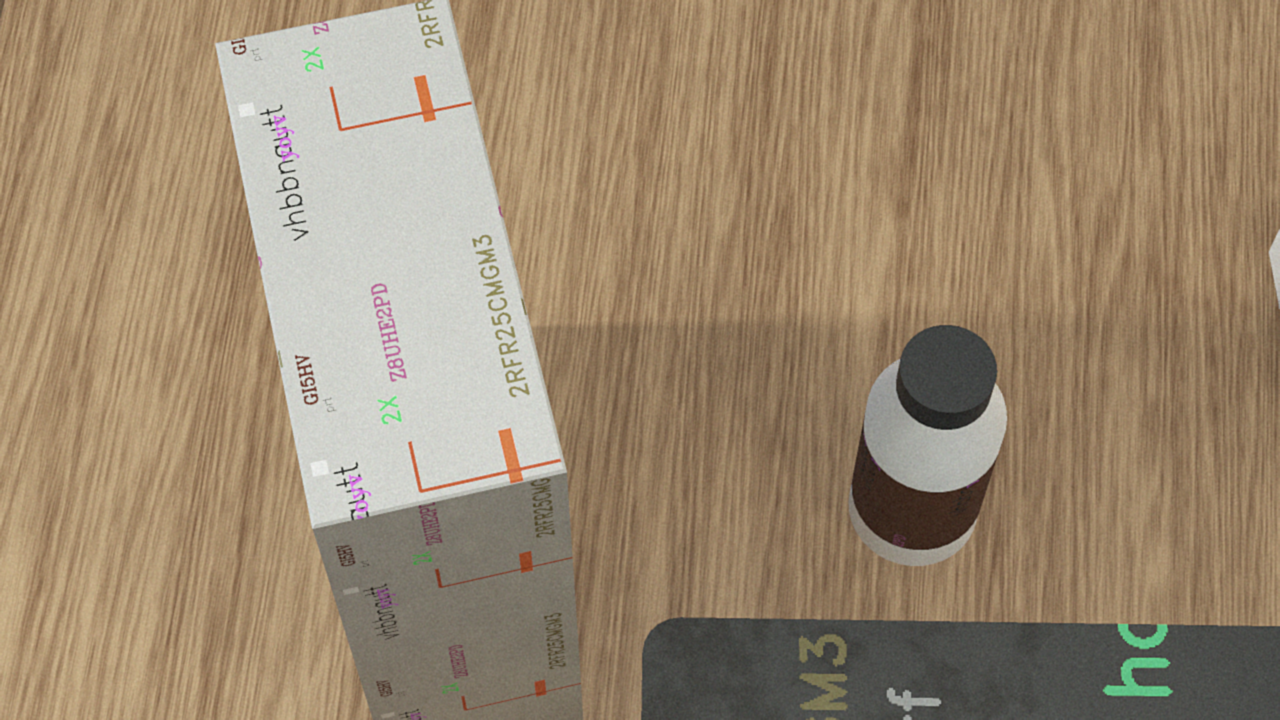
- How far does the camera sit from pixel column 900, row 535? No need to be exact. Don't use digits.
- eight hundred thirty-seven millimetres
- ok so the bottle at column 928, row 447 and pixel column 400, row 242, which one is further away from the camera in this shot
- the bottle at column 928, row 447
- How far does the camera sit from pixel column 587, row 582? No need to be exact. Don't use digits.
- eight hundred fifty-six millimetres
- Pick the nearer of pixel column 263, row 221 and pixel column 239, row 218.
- pixel column 263, row 221
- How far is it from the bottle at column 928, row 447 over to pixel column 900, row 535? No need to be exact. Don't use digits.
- sixty-four millimetres
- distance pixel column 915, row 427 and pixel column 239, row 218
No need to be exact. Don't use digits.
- two hundred eighty-one millimetres
